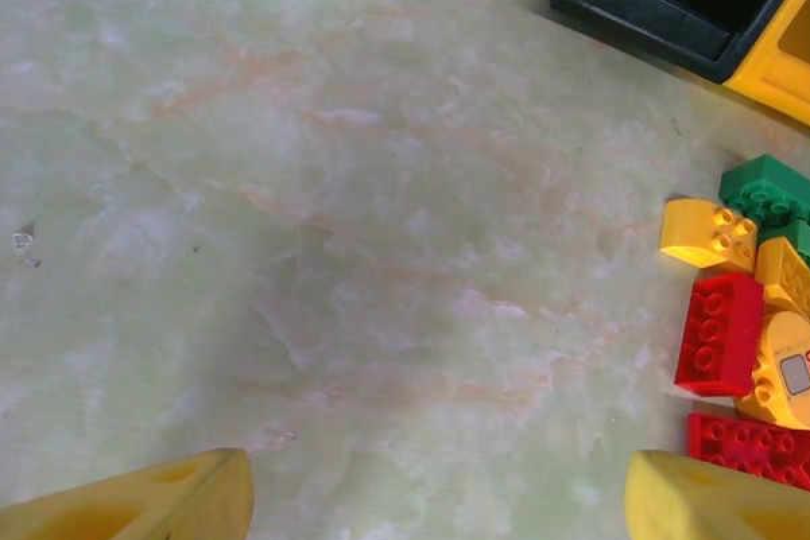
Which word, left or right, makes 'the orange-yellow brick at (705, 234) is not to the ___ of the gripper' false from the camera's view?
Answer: right
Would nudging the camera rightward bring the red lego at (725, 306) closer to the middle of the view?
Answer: yes
